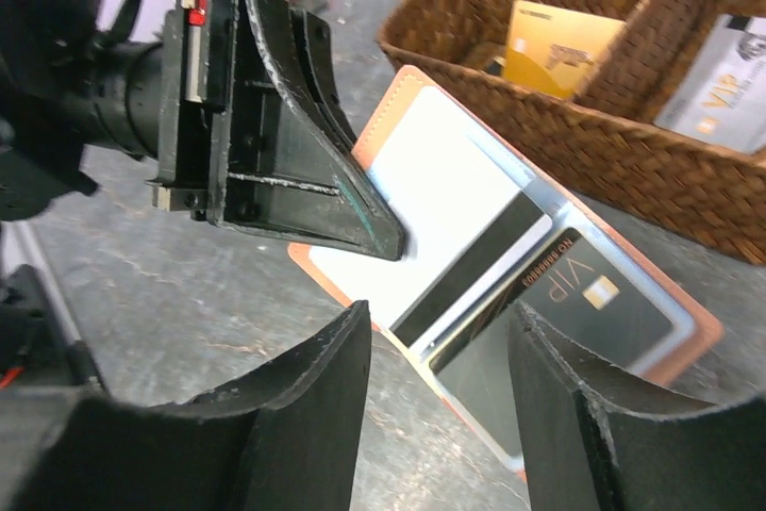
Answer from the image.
gap fingertips the dark grey VIP card at x=590, y=309: 5.9 centimetres
lateral correction for the holder at x=699, y=339: Right
the gold card at x=553, y=43 lateral displacement: 7.5 centimetres right
gripper tip distance to the silver-grey VIP card at x=755, y=75: 25.7 centimetres
depth of the gold card at x=553, y=43: 30.4 centimetres
